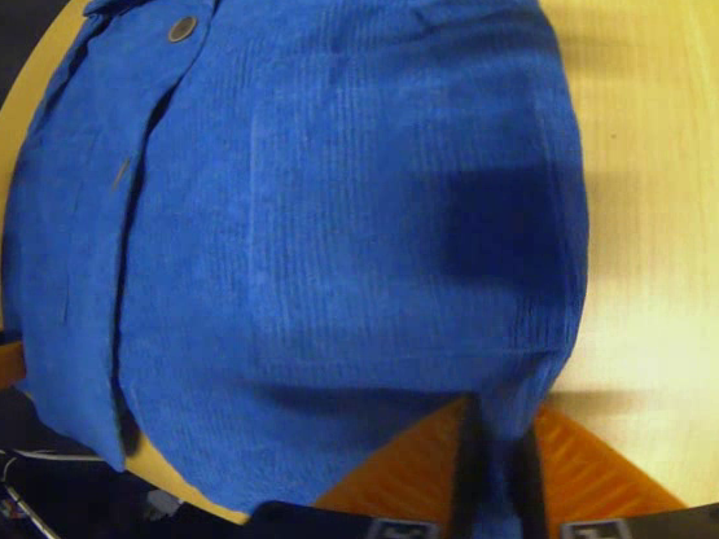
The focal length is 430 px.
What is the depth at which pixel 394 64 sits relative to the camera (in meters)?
0.147

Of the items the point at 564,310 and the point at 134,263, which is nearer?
the point at 564,310

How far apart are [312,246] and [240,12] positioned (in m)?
0.168

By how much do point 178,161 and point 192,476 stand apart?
165 mm

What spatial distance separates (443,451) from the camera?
10.4 centimetres

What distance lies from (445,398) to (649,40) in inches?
7.26

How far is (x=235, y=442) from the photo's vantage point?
6.23 inches

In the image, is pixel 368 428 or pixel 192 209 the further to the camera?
pixel 192 209

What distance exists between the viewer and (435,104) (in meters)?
0.139

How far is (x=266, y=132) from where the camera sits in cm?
16.2

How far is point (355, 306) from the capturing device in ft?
0.464

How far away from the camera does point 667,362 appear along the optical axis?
0.351 ft

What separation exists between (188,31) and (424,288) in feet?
0.702

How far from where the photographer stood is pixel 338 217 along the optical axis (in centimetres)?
14.7

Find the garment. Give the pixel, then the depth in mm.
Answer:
(327, 166), 151 mm

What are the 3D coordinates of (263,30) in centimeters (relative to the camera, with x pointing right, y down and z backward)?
(-5.9, -13.2, -17.5)

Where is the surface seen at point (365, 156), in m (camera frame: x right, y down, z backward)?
(0.001, -0.046, -0.146)

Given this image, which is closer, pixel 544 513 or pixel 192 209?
pixel 544 513
